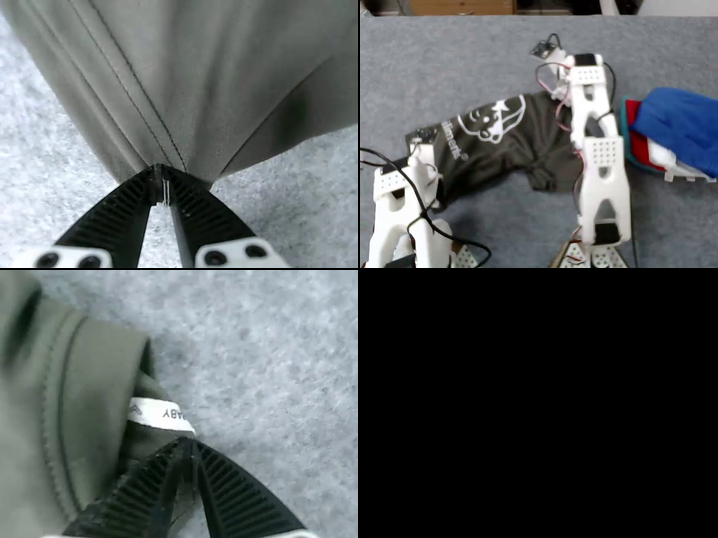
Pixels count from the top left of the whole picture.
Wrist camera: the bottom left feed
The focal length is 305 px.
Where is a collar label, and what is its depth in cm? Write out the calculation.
Position in the image: (157, 413)
Edge pixels: (160, 428), (166, 400)
Size in pixels = √((166 - 160)² + (428 - 400)²) = 29 px
Actual size ≈ 1.1 cm
Distance from the camera = focal length × actual size / size in pixels = 305 × 1.1 / 29 = 11.6 cm
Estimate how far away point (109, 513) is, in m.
0.088
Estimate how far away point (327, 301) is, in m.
0.112
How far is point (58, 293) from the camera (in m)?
0.103
